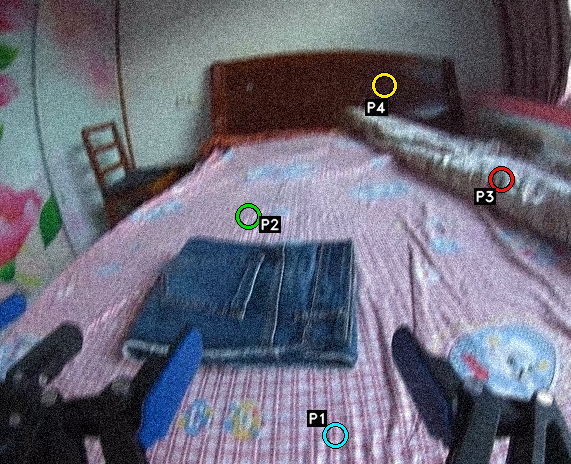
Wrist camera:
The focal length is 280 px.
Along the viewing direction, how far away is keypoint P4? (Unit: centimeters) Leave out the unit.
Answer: 166.6
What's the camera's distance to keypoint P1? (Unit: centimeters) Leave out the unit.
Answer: 18.4
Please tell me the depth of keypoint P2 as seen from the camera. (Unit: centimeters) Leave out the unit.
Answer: 64.2
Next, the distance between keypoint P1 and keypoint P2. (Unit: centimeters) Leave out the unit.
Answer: 51.7
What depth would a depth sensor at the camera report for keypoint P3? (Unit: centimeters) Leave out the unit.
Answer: 54.3
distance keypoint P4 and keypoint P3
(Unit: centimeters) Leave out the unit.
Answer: 143.7
